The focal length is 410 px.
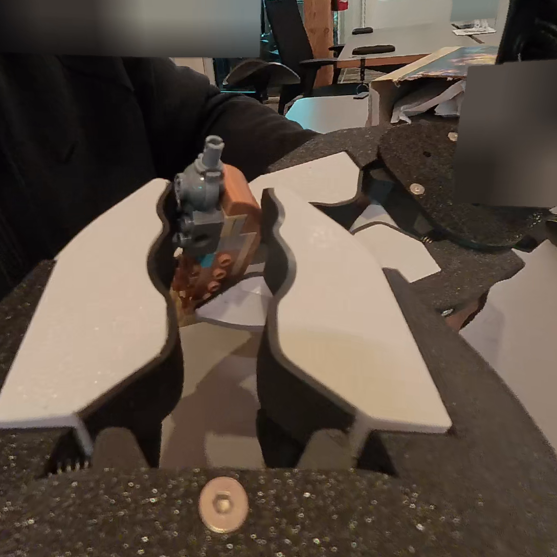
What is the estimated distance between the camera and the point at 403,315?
3.44 inches

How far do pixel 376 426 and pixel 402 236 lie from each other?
114mm

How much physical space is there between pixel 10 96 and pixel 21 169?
46 mm

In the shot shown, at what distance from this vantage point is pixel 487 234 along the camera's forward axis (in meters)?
0.17

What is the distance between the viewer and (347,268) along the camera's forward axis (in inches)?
3.80

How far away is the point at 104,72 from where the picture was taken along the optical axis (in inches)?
11.24

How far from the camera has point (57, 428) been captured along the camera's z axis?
61mm

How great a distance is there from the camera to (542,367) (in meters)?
0.25

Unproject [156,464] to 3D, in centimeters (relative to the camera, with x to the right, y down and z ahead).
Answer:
(-6.1, 8.7, 20.8)

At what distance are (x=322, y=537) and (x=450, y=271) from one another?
132mm

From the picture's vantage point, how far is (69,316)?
76 millimetres

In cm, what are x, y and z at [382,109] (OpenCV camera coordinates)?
(14.5, -24.7, 58.2)

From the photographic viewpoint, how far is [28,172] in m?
0.22

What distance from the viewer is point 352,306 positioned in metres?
0.09

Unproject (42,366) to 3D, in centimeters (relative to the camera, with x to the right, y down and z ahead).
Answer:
(-4.0, 1.4, 6.8)
